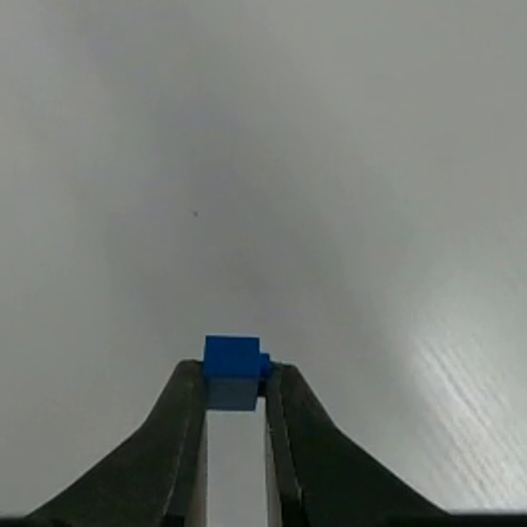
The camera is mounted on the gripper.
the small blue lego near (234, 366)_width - 1.1 cm
